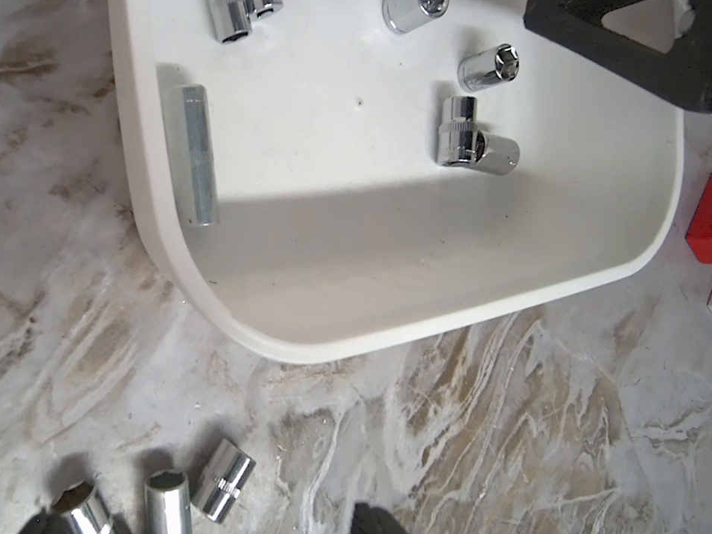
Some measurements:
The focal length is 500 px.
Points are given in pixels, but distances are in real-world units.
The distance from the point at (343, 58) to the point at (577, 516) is 11.4 inches.
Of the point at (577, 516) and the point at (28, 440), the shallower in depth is the point at (28, 440).
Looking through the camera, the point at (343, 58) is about 9.0 inches away.
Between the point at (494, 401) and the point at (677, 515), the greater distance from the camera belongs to the point at (677, 515).
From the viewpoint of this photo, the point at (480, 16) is 11.1 inches away.
